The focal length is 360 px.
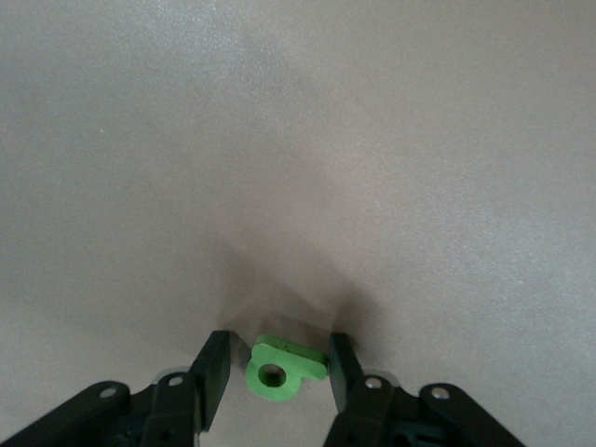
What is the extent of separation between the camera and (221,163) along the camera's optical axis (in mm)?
144

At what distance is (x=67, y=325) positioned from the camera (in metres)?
0.161

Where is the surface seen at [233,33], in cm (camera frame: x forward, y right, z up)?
(13.6, -2.6, 7.4)

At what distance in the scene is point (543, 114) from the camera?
131 millimetres

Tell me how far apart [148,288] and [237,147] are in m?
0.071

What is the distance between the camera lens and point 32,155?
0.150 m

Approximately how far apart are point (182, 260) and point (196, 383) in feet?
0.171

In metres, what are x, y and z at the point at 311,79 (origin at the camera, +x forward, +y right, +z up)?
(0.136, 0.004, 0.056)

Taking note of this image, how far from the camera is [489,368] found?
148mm

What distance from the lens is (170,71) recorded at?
5.51 inches

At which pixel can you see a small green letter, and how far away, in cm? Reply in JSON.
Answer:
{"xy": [280, 370], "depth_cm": 15.4}

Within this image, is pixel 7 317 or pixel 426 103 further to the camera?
pixel 7 317

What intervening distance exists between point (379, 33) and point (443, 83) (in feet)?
0.098

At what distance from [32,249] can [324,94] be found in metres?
0.142

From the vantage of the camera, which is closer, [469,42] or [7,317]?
[469,42]

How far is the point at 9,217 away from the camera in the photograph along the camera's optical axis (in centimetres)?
15.5

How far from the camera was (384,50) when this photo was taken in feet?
0.435
